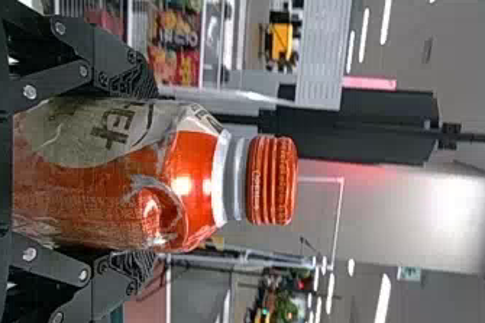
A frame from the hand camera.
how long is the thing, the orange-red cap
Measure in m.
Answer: Maybe 0.037 m.
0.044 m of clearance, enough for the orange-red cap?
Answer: Yep
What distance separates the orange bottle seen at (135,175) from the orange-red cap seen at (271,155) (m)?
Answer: approx 0.051 m
